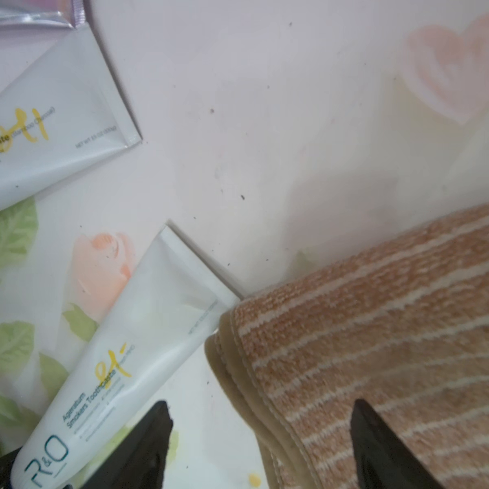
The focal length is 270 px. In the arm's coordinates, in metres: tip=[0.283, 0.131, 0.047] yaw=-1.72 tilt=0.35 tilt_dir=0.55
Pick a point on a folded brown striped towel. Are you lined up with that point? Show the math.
Folded brown striped towel: at (468, 338)
Spot straight below the gripper: (275, 366)
Offset right in the picture ≈ 0.071 m
Offset up in the picture ≈ 0.020 m
Picture right, in the arm's axes = (cos(yaw), sin(yaw)) = (cos(-1.72), sin(-1.72)) = (-0.149, -0.989)
Picture up, in the arm's axes = (-sin(yaw), cos(yaw)) = (0.989, -0.149)
Move = offset right × picture right + offset up × picture up = 0.071 × (-0.149, -0.989) + 0.020 × (0.989, -0.149) = (0.009, -0.073) m
Target = tip + move = (0.283, 0.131) + (0.009, -0.073) = (0.292, 0.058) m
Distance to move = √(0.009² + (-0.073)²) = 0.074 m
Lined up (within 0.02 m)? 0.074 ≥ 0.02, so no
